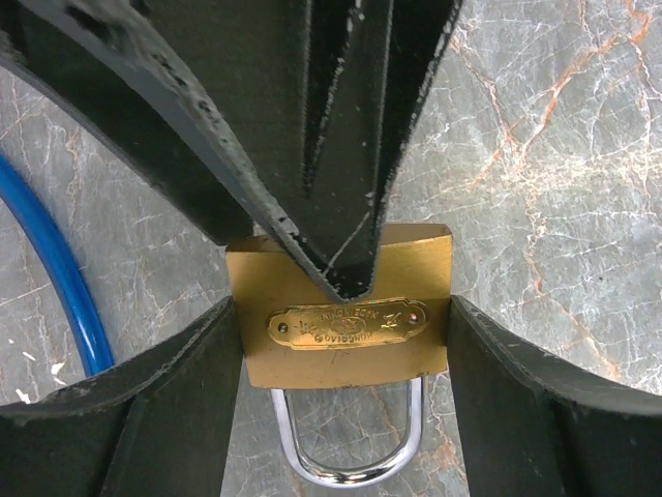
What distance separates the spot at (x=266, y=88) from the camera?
7.6 centimetres
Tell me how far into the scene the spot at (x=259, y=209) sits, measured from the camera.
8.4 centimetres
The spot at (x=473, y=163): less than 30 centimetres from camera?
yes
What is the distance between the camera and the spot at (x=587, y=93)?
19.3 centimetres
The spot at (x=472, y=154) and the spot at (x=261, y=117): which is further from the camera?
the spot at (x=472, y=154)
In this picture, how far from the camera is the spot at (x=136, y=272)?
23.0 centimetres
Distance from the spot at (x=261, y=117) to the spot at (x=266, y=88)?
0.5 centimetres
